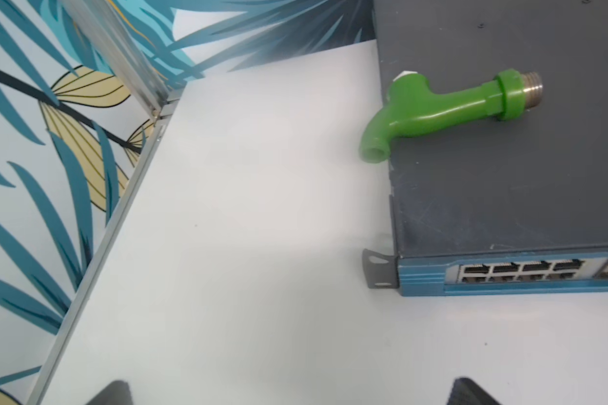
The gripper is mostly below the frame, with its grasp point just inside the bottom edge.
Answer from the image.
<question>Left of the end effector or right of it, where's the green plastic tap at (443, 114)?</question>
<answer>Right.</answer>
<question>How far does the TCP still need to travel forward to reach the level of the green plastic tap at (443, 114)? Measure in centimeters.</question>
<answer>About 14.2 cm.</answer>
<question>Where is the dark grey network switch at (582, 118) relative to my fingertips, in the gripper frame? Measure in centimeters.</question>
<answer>17.1 cm to the right; 4.5 cm up; 12.9 cm forward.</answer>
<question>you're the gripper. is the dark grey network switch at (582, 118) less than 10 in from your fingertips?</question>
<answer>Yep.</answer>
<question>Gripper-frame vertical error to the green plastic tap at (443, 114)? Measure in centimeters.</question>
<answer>4.5 cm up.</answer>
